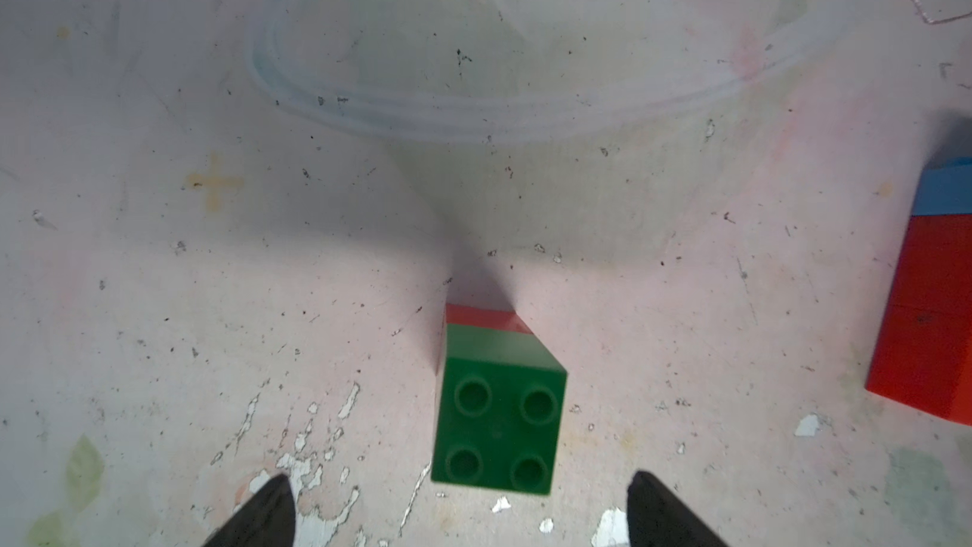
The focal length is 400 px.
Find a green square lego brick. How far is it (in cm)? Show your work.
Location: (502, 379)
Opposite edges: (438, 402), (560, 416)
Span in pixels = √((560 - 438)² + (416 - 402)²) = 123 px
Physical span ≈ 3.0 cm
Depth = focal length × physical span / span in pixels = 400 × 3.0 / 123 = 9.8 cm
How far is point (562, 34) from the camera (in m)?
0.173
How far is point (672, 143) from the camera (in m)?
0.177
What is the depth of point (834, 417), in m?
0.185
